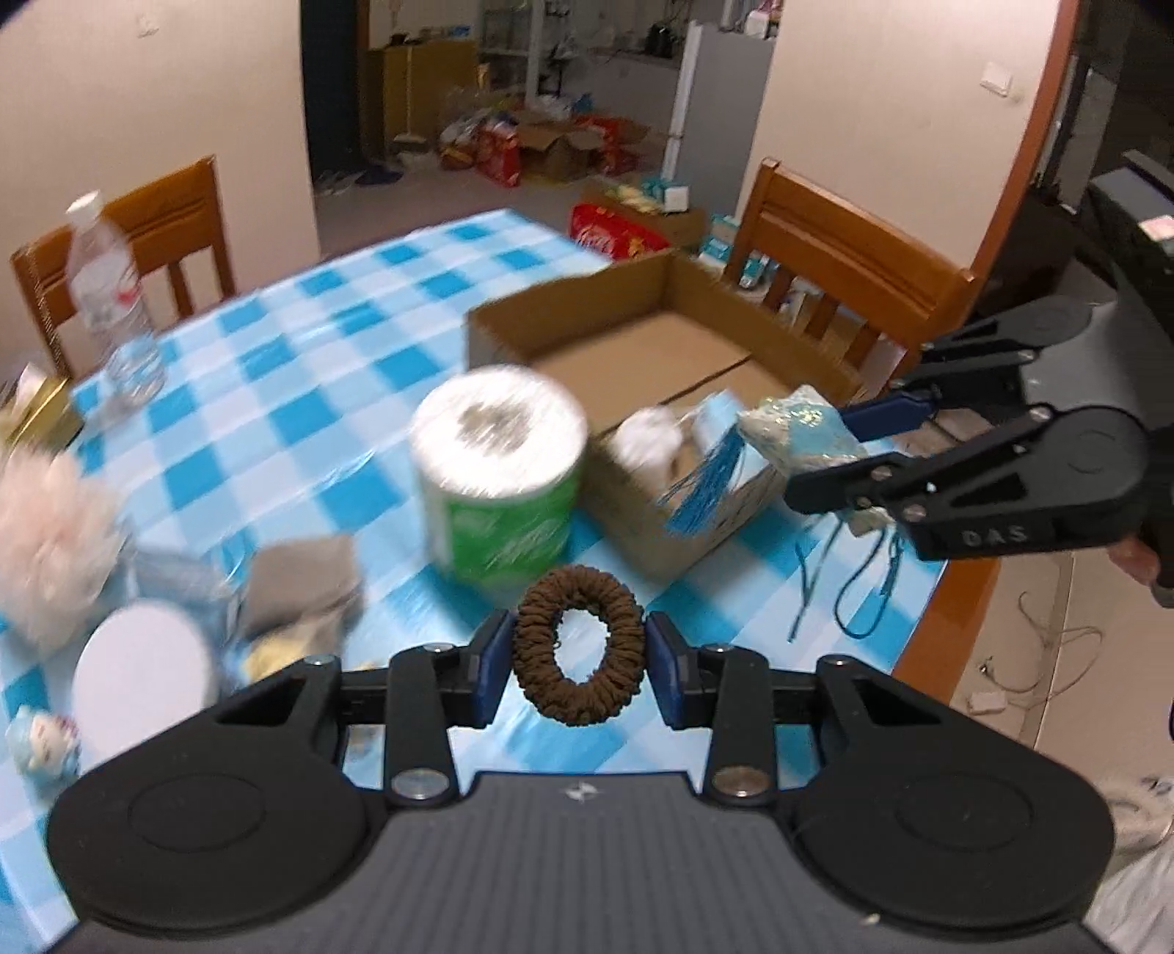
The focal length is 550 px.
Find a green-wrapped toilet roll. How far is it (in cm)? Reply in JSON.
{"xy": [500, 470], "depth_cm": 28.0}
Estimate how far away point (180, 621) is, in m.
0.23
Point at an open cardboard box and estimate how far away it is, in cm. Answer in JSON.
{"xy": [660, 354], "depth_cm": 50.8}
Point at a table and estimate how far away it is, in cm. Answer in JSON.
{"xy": [307, 390], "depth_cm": 44.7}
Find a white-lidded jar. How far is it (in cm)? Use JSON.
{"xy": [144, 673], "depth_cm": 20.4}
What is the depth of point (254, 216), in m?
1.61
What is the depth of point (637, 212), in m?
1.78
